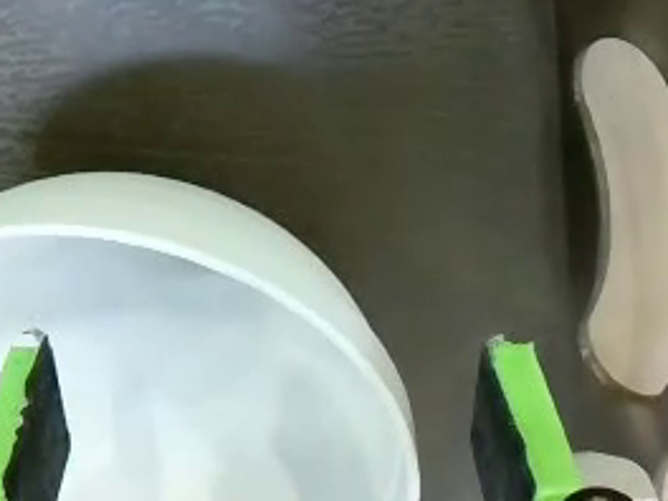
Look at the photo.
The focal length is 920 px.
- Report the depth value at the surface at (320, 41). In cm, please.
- Around 17.3 cm.
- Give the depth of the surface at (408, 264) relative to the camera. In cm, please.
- Close to 20.1 cm.
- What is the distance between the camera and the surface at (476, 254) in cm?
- Its depth is about 20.0 cm.
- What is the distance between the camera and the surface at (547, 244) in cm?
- Roughly 19.8 cm from the viewpoint.
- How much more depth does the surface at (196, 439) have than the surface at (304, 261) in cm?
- Estimated 6.6 cm.
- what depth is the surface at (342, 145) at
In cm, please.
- Close to 18.5 cm.
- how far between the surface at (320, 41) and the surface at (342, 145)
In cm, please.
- It comes to 2.3 cm.
